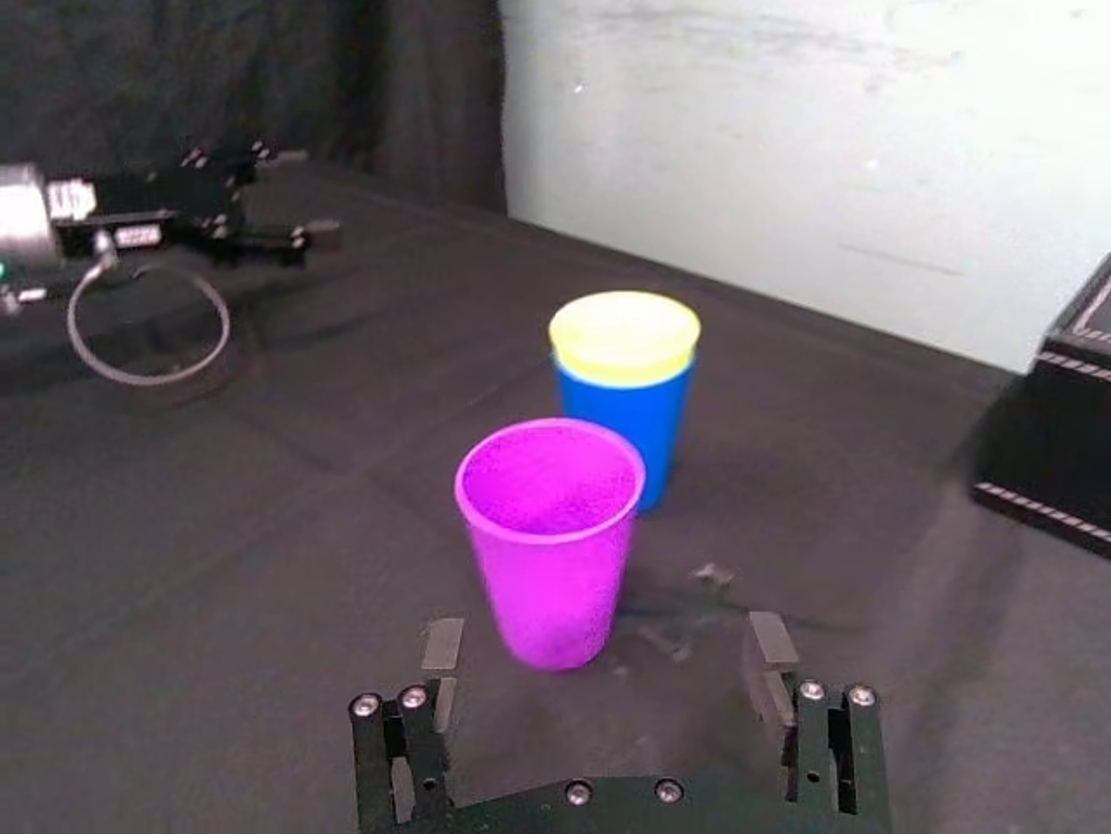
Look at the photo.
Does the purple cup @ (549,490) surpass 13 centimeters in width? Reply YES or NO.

NO

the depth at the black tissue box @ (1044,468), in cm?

That's 30.8 centimeters.

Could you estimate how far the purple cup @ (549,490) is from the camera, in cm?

Estimated at 27.3 centimeters.

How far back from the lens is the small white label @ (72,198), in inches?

About 14.8 inches.

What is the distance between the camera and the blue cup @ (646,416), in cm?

Its depth is about 29.0 centimeters.

